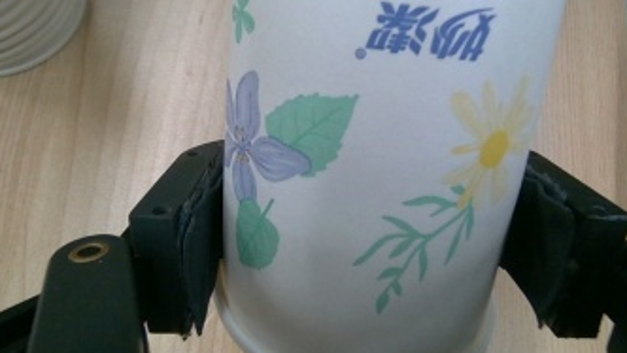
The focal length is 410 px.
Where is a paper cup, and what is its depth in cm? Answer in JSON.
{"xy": [395, 34], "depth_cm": 5.6}
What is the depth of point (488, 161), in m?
0.065
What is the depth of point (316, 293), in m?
0.071
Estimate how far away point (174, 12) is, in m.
0.180
